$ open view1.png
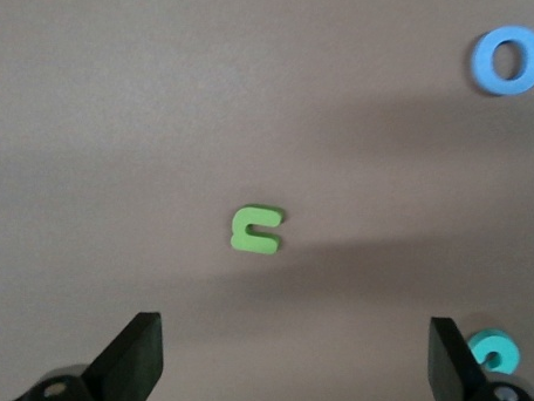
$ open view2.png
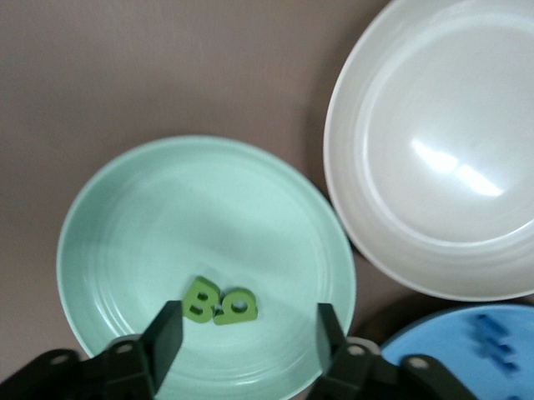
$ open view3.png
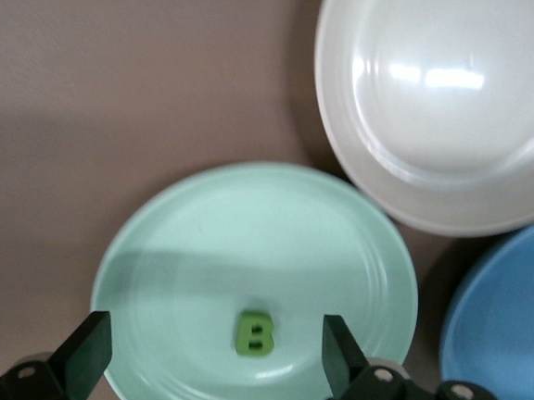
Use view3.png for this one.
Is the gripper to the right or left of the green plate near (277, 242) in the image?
Left
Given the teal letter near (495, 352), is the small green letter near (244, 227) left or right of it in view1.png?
Left
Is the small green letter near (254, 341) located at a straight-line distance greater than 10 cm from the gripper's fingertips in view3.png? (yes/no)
No
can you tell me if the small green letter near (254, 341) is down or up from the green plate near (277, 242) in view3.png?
Down
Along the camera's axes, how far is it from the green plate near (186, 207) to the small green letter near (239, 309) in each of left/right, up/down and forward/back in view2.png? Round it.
Right 4 cm, then down 7 cm, then forward 1 cm
